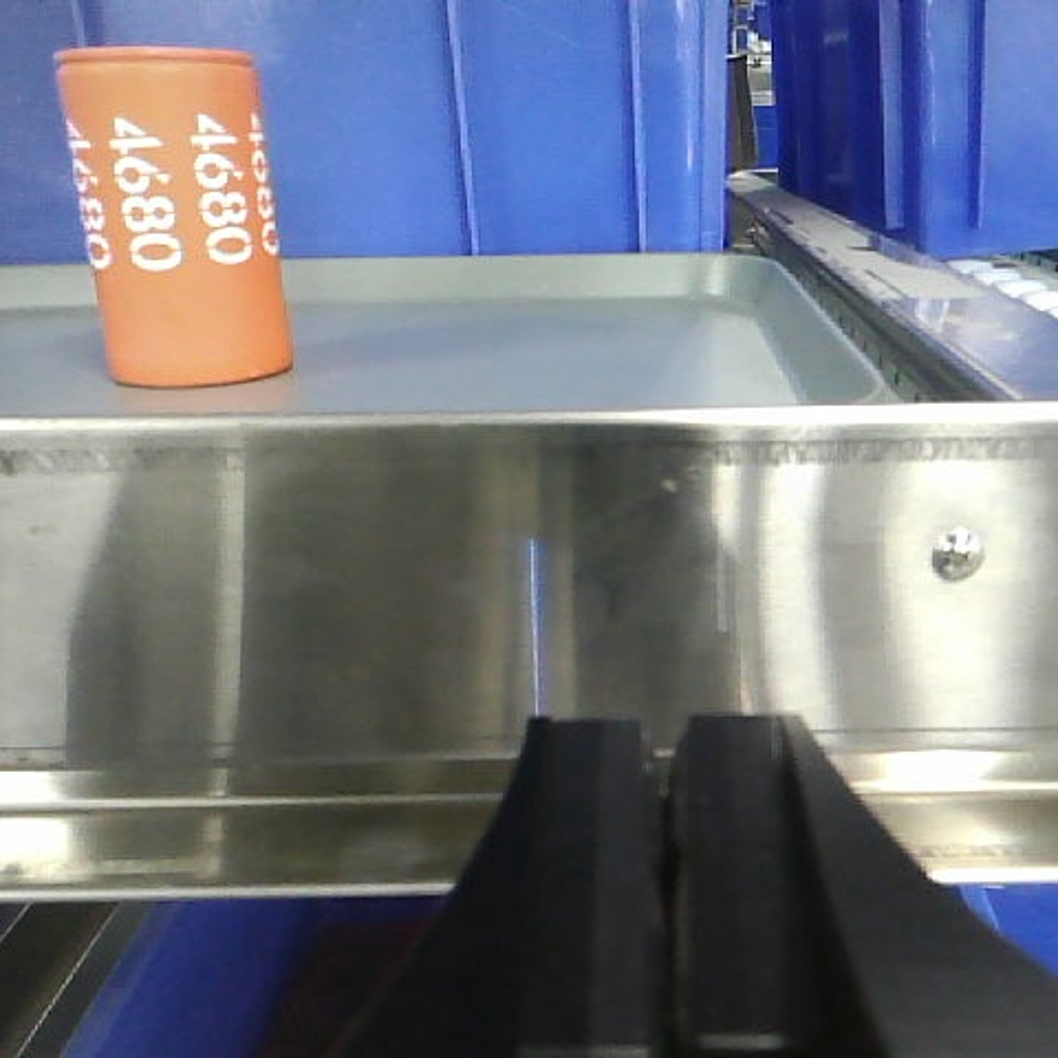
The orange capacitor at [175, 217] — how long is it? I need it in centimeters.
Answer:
I'd say 8.3 cm.
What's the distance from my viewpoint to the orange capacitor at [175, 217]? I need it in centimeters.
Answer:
I'd say 27.3 cm.
